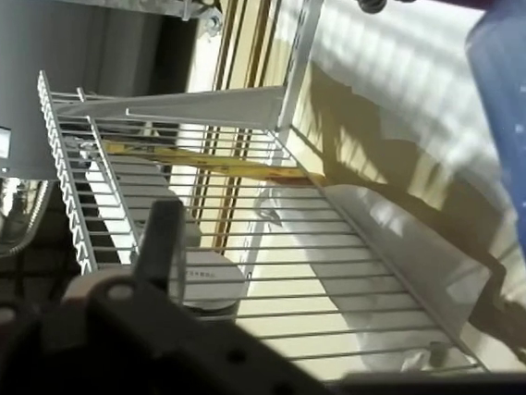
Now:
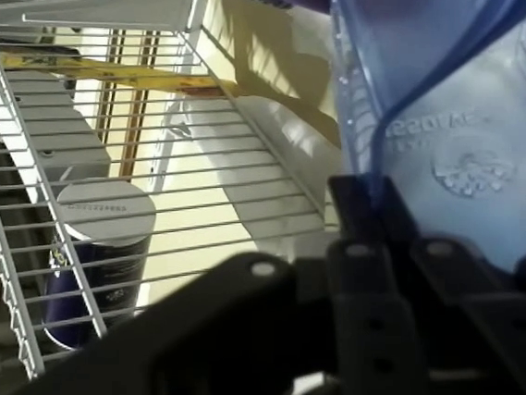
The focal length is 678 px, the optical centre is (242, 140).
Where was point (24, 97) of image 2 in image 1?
[124, 177]
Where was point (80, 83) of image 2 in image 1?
[176, 168]
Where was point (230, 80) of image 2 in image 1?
[318, 172]
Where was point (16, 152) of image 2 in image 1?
[114, 220]
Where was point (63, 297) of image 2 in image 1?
hidden
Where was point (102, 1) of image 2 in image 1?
[199, 98]
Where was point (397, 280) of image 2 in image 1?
on the gripper
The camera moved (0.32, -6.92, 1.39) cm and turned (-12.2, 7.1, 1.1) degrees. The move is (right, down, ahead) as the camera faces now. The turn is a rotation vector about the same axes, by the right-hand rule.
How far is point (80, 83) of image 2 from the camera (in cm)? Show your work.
Match in image 1: (176, 168)
Lens distortion: small
With the camera's turn undone = (176, 168) rotated by (12.2, -7.1, -1.1) degrees = (87, 24)
Parallax in y = 24 - 83 = -59 px
Pixels from centre = 24 - 140 = -116 px
Depth = (focal length · move down - pixels from centre · move ahead) / parallax = (678 · (-6.92) - (-116) · 1.39) / (-59) = (-4691.76 - (-161.24)) / (-59) = -4530.52 / (-59) = 76.8 cm
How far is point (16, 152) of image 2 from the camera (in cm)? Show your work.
Match in image 1: (114, 220)
Lens distortion: small
With the camera's turn undone = (114, 220) rotated by (12.2, -7.1, -1.1) degrees = (25, 78)
Parallax in y = 78 - 152 = -74 px
Pixels from centre = 78 - 140 = -62 px
Depth = (focal length · move down - pixels from centre · move ahead) / parallax = (678 · (-6.92) - (-62) · 1.39) / (-74) = (-4691.76 - (-86.18)) / (-74) = -4605.58 / (-74) = 62.2 cm
